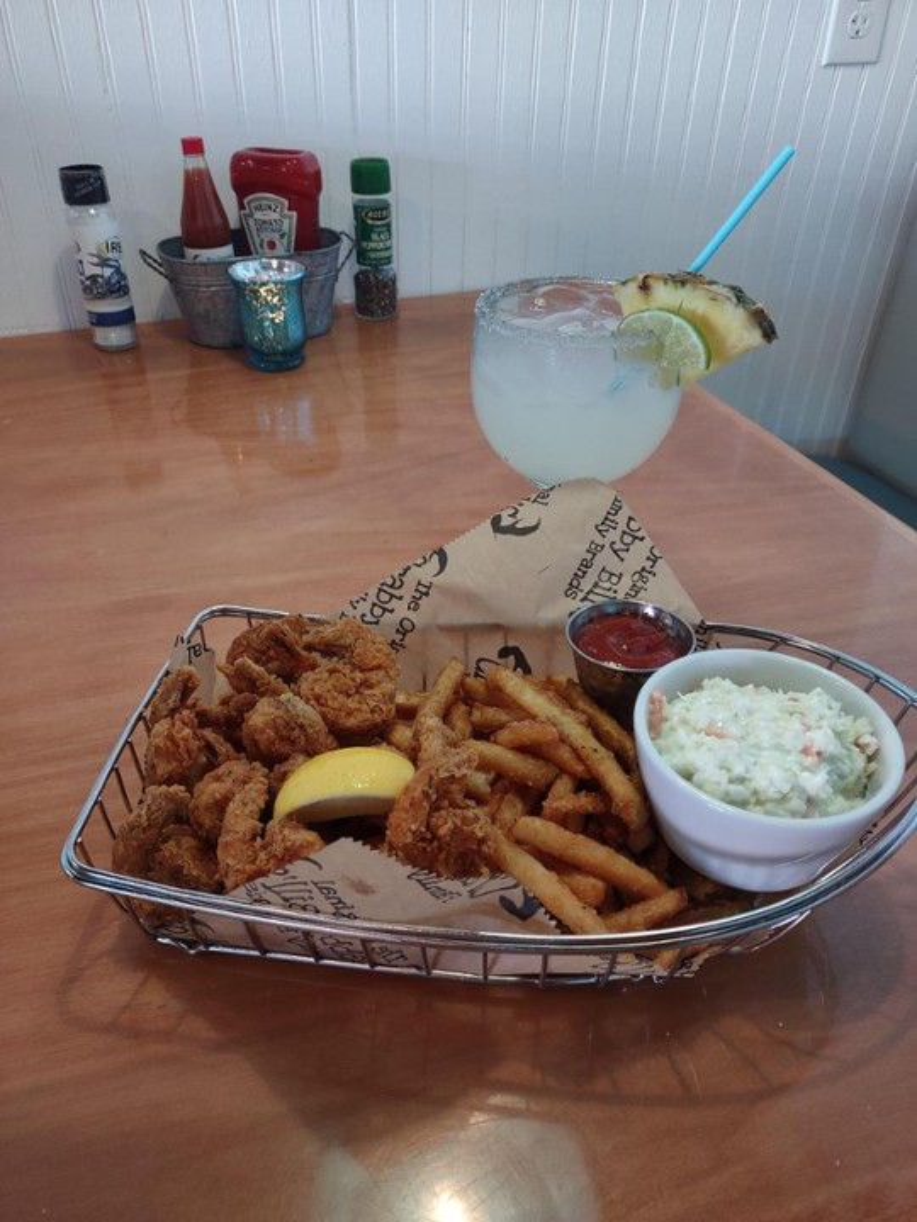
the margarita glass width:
11.8 cm
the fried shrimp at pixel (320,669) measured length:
7.1 cm
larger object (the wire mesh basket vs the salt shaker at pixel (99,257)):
The wire mesh basket
